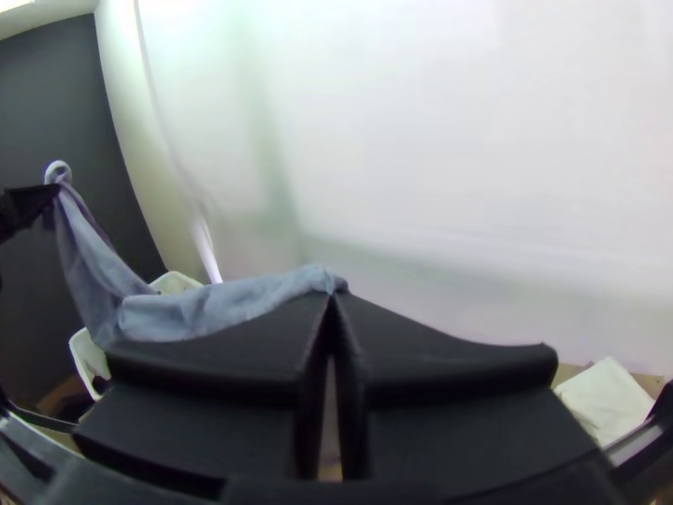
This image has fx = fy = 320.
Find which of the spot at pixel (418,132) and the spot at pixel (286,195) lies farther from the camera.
the spot at pixel (286,195)
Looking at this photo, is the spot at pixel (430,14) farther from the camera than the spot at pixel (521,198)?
no
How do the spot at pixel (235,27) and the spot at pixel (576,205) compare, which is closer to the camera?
the spot at pixel (576,205)
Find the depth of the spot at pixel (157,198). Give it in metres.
approx. 1.338 m
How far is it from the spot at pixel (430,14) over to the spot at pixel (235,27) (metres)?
approx. 0.504 m
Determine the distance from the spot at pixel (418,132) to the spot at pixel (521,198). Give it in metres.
approx. 0.238 m
